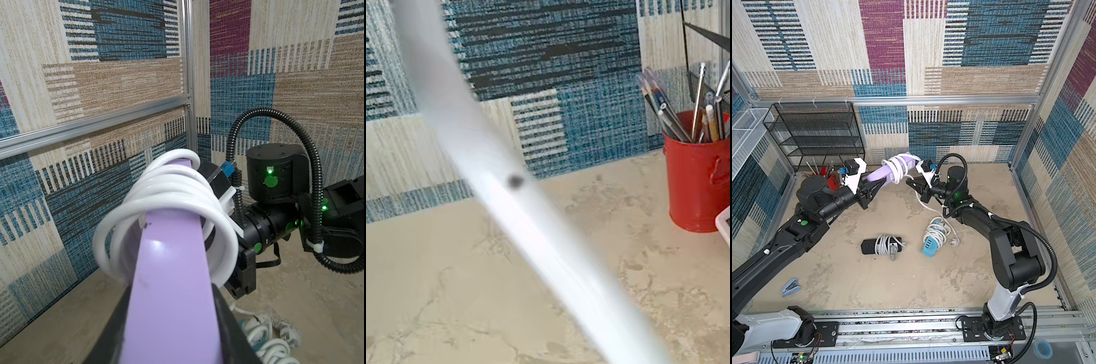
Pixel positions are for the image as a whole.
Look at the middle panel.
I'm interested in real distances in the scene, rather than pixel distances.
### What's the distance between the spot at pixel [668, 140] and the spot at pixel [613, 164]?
21.1 cm

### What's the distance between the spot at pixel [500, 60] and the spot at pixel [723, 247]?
41.6 cm

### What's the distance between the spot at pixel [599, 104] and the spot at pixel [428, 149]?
26.0 cm

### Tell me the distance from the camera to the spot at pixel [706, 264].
48.0 cm

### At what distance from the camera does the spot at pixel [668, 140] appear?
50.1 cm

